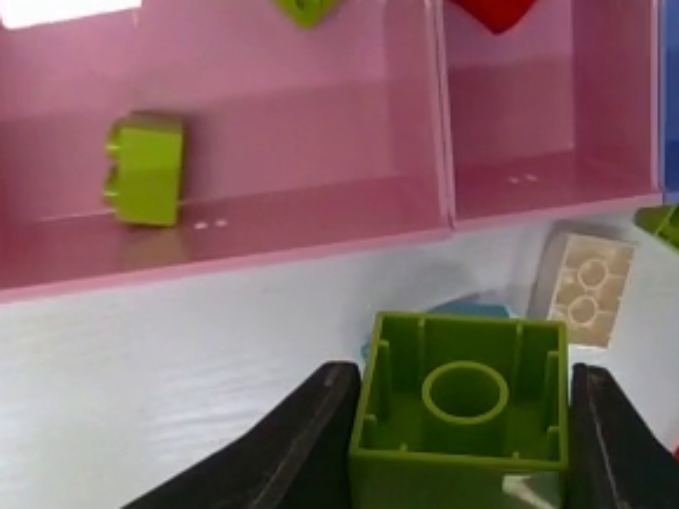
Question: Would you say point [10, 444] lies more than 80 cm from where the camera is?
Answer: no

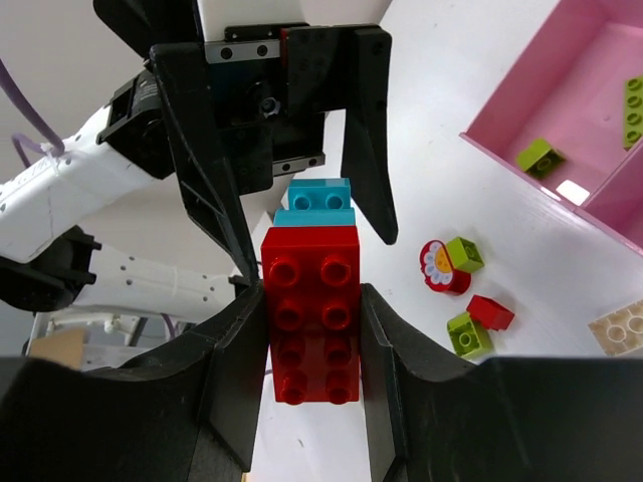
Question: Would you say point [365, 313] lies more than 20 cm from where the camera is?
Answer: no

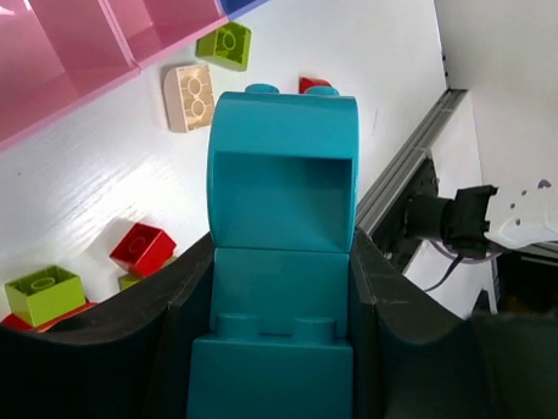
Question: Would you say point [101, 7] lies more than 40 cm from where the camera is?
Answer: no

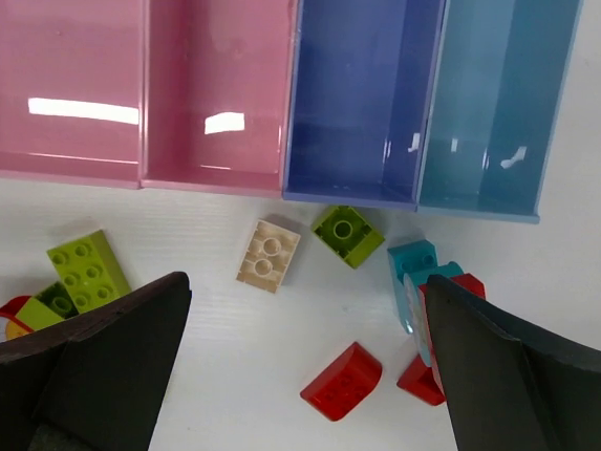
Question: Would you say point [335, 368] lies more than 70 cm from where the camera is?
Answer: no

